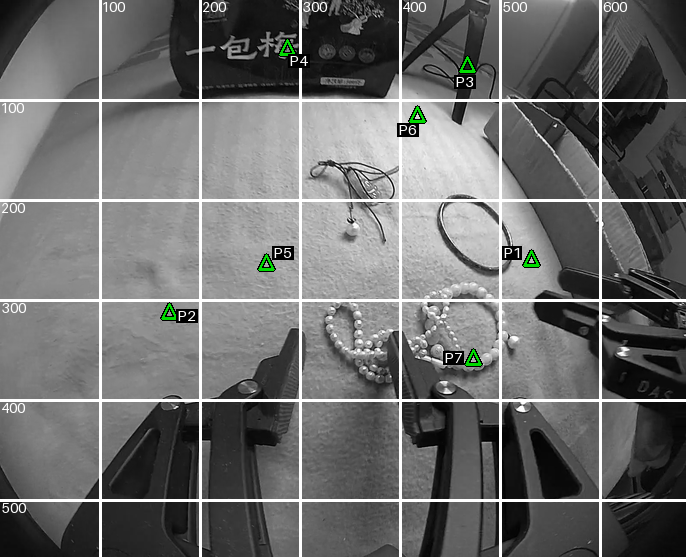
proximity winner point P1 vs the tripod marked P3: point P1
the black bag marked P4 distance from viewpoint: 184 millimetres
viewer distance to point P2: 119 millimetres
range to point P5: 142 millimetres
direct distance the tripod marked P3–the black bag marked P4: 211 millimetres
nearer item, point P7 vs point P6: point P7
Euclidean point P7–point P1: 114 millimetres
